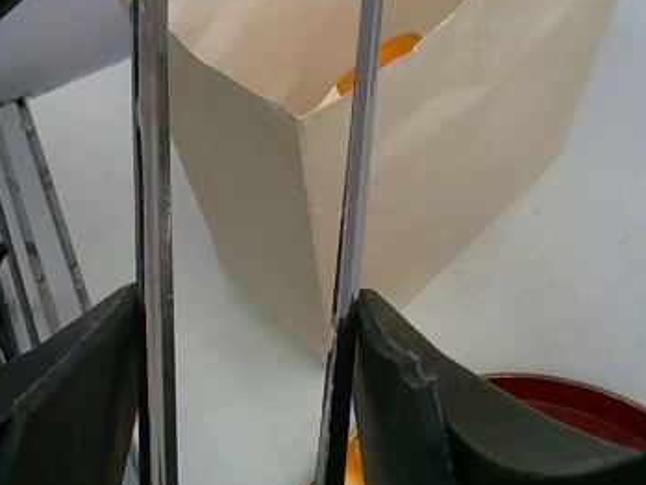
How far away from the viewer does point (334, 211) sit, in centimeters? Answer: 32.2 cm.
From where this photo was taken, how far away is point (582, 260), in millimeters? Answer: 543 mm.
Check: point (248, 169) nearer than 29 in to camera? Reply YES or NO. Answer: YES.
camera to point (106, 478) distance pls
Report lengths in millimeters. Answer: 114 mm.
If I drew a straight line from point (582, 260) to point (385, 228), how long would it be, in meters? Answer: 0.222 m.
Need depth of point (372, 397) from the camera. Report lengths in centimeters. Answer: 11.5 cm.
